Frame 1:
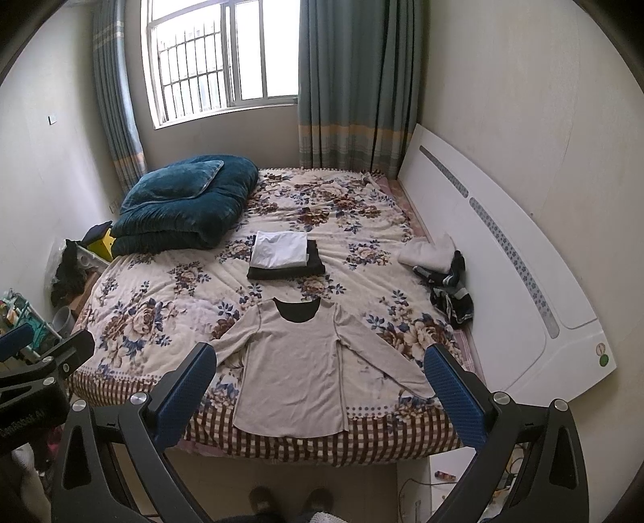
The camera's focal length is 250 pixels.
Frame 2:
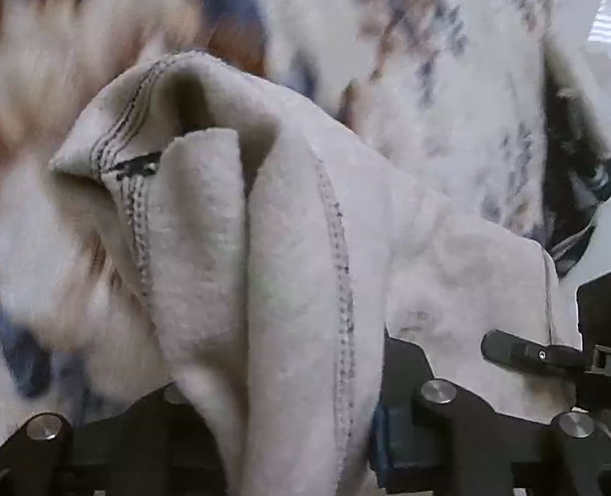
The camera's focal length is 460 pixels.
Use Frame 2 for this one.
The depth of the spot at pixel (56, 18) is 15.0 cm.
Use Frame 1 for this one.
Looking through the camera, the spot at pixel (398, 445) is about 59.8 cm away.
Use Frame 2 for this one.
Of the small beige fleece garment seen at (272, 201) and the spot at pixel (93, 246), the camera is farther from the spot at pixel (93, 246).
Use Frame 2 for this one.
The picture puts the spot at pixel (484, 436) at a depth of 7.4 cm.
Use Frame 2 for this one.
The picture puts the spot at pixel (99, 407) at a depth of 18.7 cm.
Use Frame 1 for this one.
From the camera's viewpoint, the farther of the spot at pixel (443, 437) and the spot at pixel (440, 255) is the spot at pixel (440, 255).
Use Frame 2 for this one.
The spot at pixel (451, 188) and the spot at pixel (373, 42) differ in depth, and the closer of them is the spot at pixel (373, 42).
